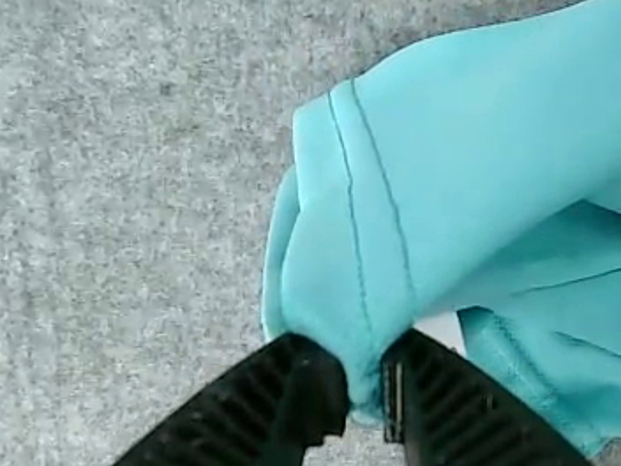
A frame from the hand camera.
(1) Between the point at 203,346 and the point at 454,396, which is nearer the lens? Reply in plain English.
Solution: Of the point at 454,396 and the point at 203,346, the camera is closer to the point at 454,396.
(2) how far apart the point at 454,396 and the point at 74,203
(Unit: mm) Reply in plain English.
Solution: As the crow flies, the point at 454,396 to the point at 74,203 is 185 millimeters.
(3) Let me know the depth of the point at 69,345. (Unit: mm) Reply in plain English.
Solution: The point at 69,345 lies at roughly 273 millimeters from the camera.
(4) The point at 112,52 and the point at 203,346: distance? (Unit: mm) Reply in plain English.
Solution: The distance separating the point at 112,52 and the point at 203,346 is roughly 99 millimeters.
(5) What's the depth of the point at 36,189 in this frame? (Unit: mm) Reply in plain English.
Solution: The camera depth at the point at 36,189 is 266 millimeters.
(6) Find the distance between the point at 69,345 and the point at 230,138. (Unit: mm) Reply in plain English.
Solution: The distance separating the point at 69,345 and the point at 230,138 is roughly 86 millimeters.
